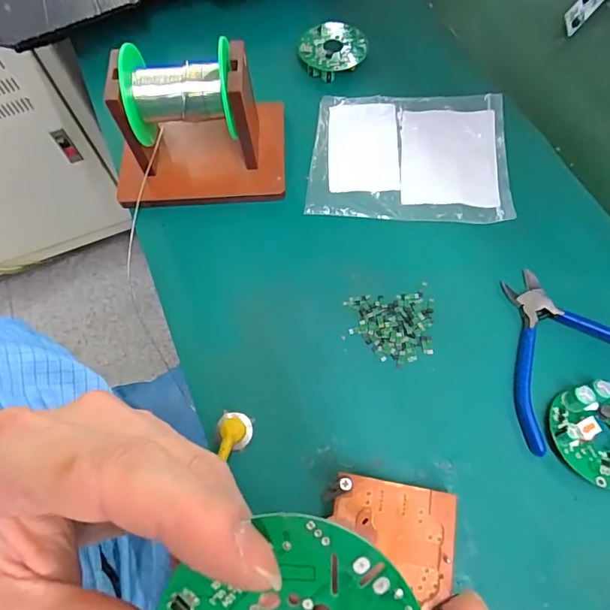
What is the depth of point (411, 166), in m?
0.39
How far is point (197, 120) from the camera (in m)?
0.32
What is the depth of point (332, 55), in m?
0.43
